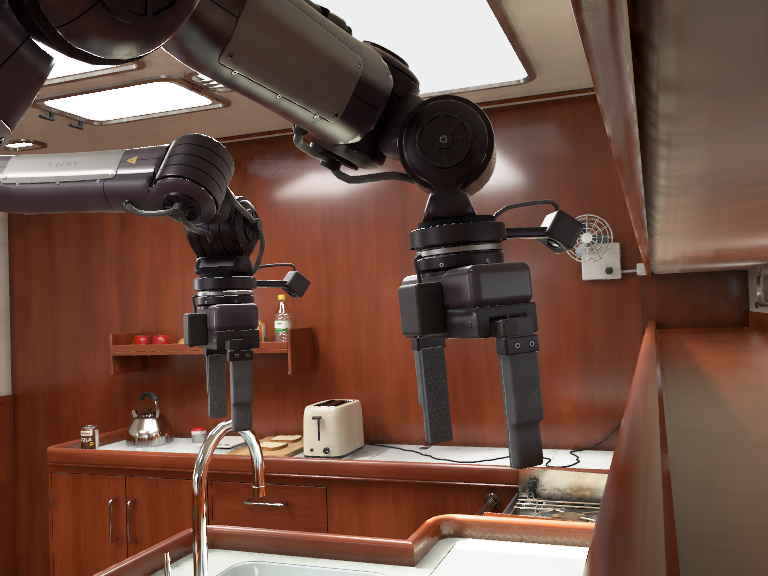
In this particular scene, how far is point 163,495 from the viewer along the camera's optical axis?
2.668m

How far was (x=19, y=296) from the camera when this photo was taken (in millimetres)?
3609

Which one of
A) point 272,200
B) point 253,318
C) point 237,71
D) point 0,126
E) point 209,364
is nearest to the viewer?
point 0,126

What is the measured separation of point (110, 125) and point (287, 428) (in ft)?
4.644

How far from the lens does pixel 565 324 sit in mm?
2694

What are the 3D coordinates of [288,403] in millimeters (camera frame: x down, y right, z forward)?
(488, -404, 3085)

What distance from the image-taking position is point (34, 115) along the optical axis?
2678 mm

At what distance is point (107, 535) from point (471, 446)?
1.419 metres

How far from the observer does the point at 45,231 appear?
3.557 metres

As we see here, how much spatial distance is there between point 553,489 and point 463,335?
5.947ft

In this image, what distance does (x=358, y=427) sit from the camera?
279.3cm

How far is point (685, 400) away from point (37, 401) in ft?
11.395

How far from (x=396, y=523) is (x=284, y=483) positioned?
1.368 feet

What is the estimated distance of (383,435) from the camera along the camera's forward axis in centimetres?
293.5

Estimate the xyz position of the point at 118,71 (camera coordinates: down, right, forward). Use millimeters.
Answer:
(-655, -803, 2207)

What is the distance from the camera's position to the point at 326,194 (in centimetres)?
303.8

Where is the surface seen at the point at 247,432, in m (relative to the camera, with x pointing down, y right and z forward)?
(0.260, -0.245, 1.311)

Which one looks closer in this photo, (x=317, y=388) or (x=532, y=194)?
(x=532, y=194)

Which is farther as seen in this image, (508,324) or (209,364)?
(209,364)

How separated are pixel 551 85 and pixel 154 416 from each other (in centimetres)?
208.8

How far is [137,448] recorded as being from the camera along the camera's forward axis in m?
3.044

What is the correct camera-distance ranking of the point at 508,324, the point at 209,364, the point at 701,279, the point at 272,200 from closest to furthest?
the point at 508,324
the point at 209,364
the point at 701,279
the point at 272,200

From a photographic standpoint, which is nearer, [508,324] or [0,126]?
[0,126]
